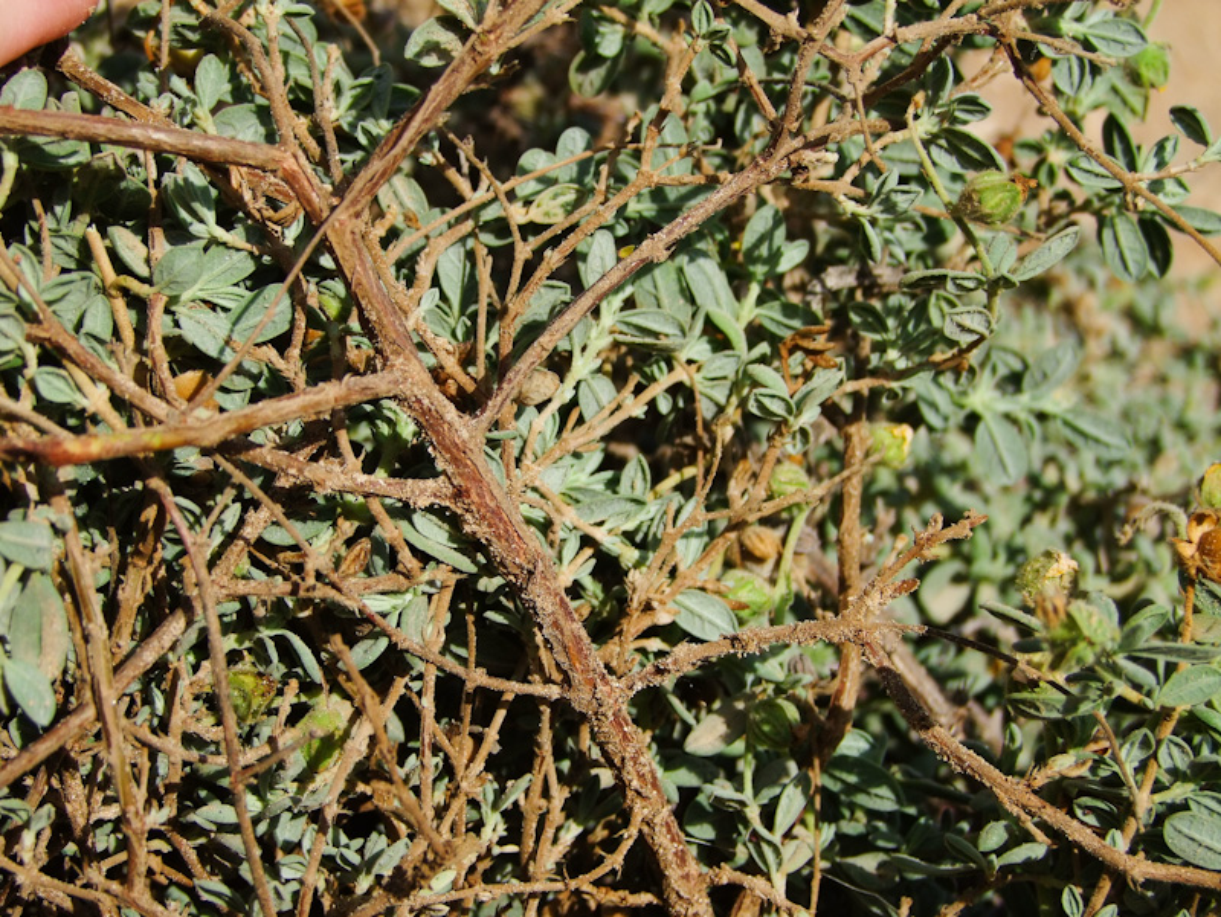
<question>I want to know how far the green leaf at x=40, y=627 is from the camera.
Options: 6.9 inches | 38.5 inches | 21.7 inches | 12.2 inches</question>
<answer>6.9 inches</answer>
<question>does the dry stick at x=103, y=688 sit further than 10 inches away from the lens
Options: No | Yes</question>
<answer>No</answer>
<question>The seed capsule at x=992, y=197 further away than the spot at pixel x=989, y=443?
Options: No | Yes</question>
<answer>No</answer>
